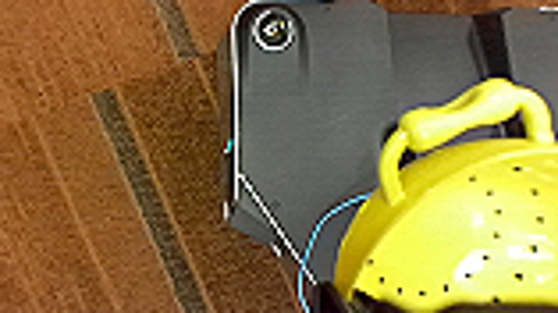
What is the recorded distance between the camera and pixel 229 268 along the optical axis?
0.720 m

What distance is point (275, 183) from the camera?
0.433 m

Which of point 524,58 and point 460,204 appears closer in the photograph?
point 460,204

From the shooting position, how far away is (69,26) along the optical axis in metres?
0.670

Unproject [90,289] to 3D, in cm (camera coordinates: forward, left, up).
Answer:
(68.0, 39.9, -28.3)

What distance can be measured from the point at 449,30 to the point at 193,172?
22.04 inches

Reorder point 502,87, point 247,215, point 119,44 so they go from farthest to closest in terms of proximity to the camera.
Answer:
point 119,44 > point 247,215 > point 502,87

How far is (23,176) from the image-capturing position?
0.659m

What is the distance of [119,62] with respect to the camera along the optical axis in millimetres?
684

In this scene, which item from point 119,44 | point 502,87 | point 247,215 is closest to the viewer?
point 502,87

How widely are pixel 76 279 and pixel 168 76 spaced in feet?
1.549

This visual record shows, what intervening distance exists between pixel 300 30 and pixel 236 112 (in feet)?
0.486

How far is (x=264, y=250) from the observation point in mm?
741

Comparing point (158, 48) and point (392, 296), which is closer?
point (392, 296)

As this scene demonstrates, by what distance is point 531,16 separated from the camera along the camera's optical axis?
52.1 centimetres

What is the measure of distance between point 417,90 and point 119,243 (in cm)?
65.7

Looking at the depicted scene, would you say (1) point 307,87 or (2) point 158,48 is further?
(2) point 158,48

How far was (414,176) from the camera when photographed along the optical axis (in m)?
0.144

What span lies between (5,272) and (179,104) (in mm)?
492

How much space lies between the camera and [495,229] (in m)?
0.156

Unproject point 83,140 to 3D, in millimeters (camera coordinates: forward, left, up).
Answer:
(675, 411, 34)

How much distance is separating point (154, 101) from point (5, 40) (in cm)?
31.4

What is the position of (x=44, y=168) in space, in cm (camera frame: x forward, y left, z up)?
(66.5, 48.6, -2.6)
